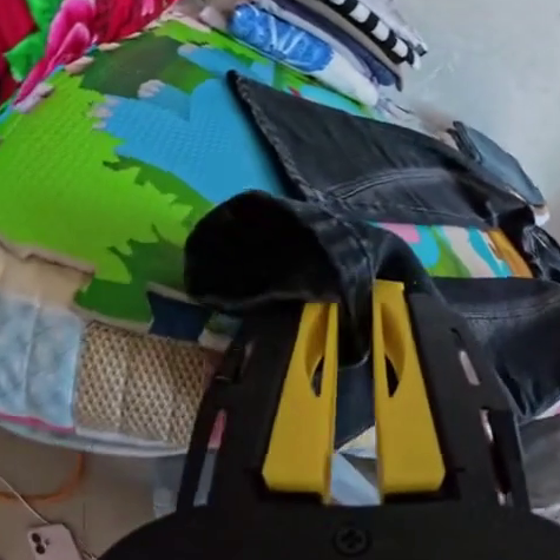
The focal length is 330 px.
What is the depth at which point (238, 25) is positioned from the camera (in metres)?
0.603

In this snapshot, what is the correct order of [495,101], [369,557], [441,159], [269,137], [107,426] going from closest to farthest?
[369,557] < [107,426] < [269,137] < [441,159] < [495,101]

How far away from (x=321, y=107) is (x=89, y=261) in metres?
0.527

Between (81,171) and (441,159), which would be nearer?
(81,171)

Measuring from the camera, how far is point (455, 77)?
3.431ft

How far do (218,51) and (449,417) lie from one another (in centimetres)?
69.4

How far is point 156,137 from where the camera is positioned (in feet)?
1.016

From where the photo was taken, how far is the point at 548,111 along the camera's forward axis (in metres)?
1.094

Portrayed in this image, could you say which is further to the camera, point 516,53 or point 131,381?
point 516,53

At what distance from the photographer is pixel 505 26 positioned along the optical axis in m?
0.837

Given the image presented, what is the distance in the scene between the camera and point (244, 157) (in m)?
0.371

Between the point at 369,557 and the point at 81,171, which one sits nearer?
the point at 369,557

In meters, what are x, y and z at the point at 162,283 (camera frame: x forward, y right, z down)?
(0.239, -0.086, 0.003)

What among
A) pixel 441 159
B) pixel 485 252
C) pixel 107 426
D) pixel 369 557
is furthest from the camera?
pixel 441 159

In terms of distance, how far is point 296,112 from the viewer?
0.511 meters

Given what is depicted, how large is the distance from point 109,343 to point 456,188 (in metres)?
0.817

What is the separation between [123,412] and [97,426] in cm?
2.5

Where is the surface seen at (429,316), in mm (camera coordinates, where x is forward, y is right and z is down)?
(94, 45, 11)

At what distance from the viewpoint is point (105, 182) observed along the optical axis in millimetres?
252

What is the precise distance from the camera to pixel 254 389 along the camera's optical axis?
0.083 metres

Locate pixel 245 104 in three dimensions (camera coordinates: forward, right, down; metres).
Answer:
(0.456, -0.060, -0.255)

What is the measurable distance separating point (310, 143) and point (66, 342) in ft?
1.326

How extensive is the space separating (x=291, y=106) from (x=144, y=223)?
0.379m
